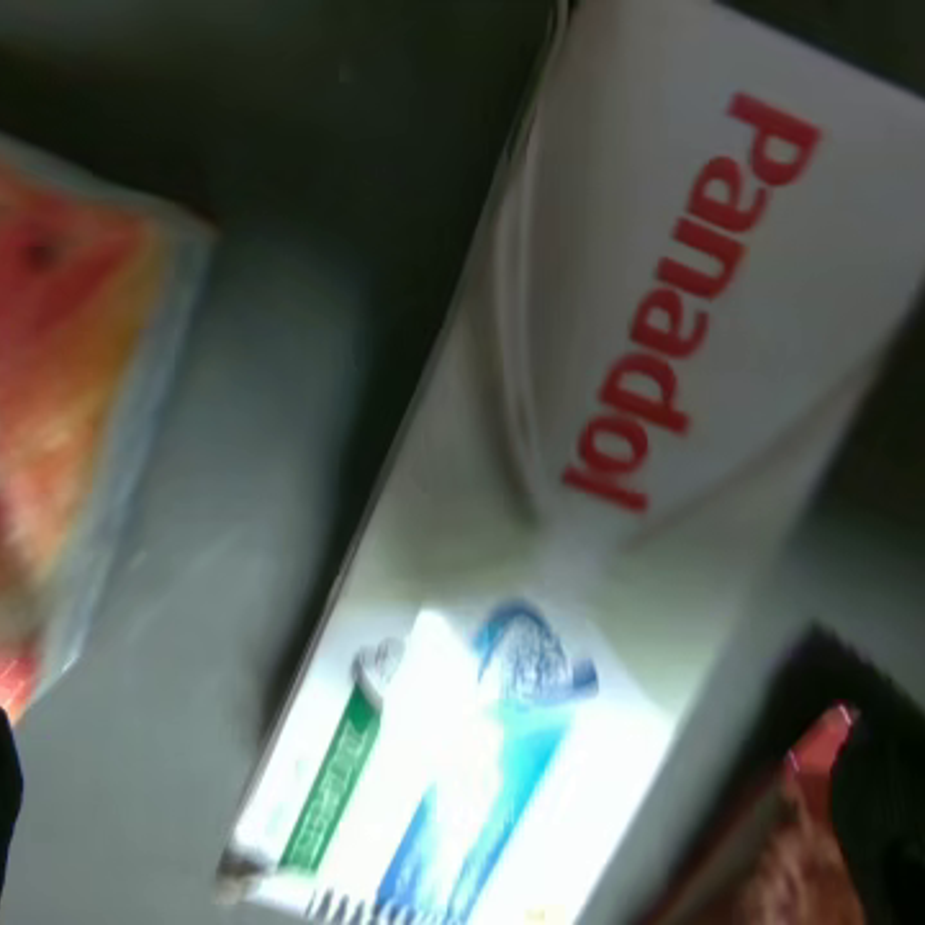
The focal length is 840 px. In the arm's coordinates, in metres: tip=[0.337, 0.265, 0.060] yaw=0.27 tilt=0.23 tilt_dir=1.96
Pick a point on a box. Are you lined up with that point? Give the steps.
Box: pixel (738, 193)
Going straight down, the gripper lands at: (424, 691)
Gap right in the image ≈ 0.038 m
Gap up in the image ≈ 0.064 m
Image right, in the arm's axes = (cos(yaw), sin(yaw)) = (cos(0.27), sin(0.27)) = (0.964, 0.267)
Image up, in the arm's axes = (-sin(yaw), cos(yaw)) = (-0.267, 0.964)
Move = gap right × image right + gap up × image up = 0.038 × (0.964, 0.267) + 0.064 × (-0.267, 0.964) = (0.020, 0.072) m
Goal = tip + move = (0.337, 0.265) + (0.020, 0.072) = (0.357, 0.337) m
Distance to move = √(0.020² + 0.072²) = 0.075 m
Lined up (within 0.02 m)? 0.075 ≥ 0.02, so no
